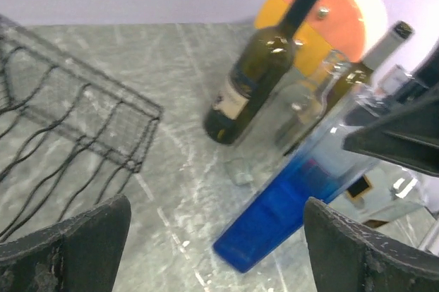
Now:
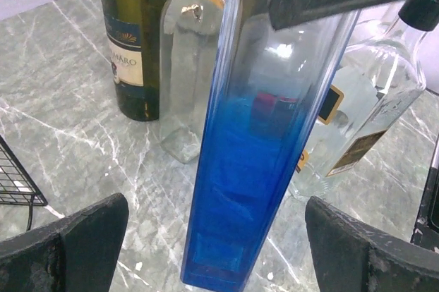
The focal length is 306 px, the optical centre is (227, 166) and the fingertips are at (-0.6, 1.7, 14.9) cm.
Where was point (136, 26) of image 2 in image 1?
[255, 85]
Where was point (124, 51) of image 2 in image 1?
[236, 94]
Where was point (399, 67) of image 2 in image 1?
[414, 185]
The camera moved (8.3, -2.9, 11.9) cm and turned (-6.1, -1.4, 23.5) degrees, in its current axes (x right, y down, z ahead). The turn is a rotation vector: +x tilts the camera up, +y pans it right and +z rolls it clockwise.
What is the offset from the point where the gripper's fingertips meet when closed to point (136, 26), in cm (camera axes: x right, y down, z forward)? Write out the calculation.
Match in image 1: (255, 85)
Lens distortion: small
Corrected for the turn = (255, 85) rotated by (6.1, 1.4, -23.5) degrees = (221, 44)
Parallax in x = 221 - 136 = 85 px
Pixels from centre = 221 - 227 = -6 px
Depth = (focal length * move right - pixels from centre * move ahead) / parallax = (306 * 8.3 - (-6) * 11.9) / 85 = (2539.8 - (-71.4)) / 85 = 2611.2 / 85 = 30.7 cm
Right of the camera ≈ -9.2 cm
Down from the camera ≈ -14.2 cm
From the fingertips = (right, down, depth) - fingertips = (-9.2, -14.2, 30.7) - (-0.6, 1.7, 14.9) = (-8.6, -15.9, 15.8) cm
Between the fingers? no
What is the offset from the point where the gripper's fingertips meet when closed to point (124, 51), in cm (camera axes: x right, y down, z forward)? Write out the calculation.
Match in image 1: (236, 94)
Lens distortion: small
Corrected for the turn = (236, 94) rotated by (6.1, 1.4, -23.5) degrees = (207, 60)
Parallax in x = 207 - 124 = 83 px
Pixels from centre = 207 - 227 = -20 px
Depth = (focal length * move right - pixels from centre * move ahead) / parallax = (306 * 8.3 - (-20) * 11.9) / 83 = (2539.8 - (-238)) / 83 = 2777.8 / 83 = 33.5 cm
Right of the camera ≈ -11.4 cm
Down from the camera ≈ -12.7 cm
From the fingertips = (right, down, depth) - fingertips = (-11.4, -12.7, 33.5) - (-0.6, 1.7, 14.9) = (-10.8, -14.4, 18.6) cm
Between the fingers? no
